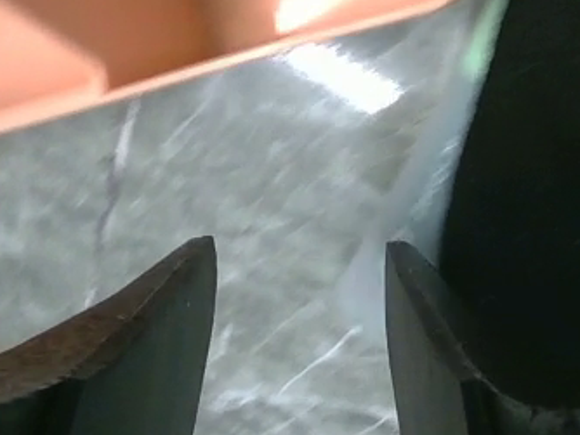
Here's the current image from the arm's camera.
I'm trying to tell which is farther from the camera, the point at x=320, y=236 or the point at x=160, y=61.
The point at x=320, y=236
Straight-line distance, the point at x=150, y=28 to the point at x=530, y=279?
About 102 millimetres
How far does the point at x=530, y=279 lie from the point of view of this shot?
About 130 millimetres
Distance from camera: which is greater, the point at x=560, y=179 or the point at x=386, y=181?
The point at x=386, y=181
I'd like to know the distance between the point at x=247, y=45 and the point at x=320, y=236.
About 56 millimetres
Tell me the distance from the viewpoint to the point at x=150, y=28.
About 160 millimetres
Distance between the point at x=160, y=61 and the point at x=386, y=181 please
About 63 millimetres
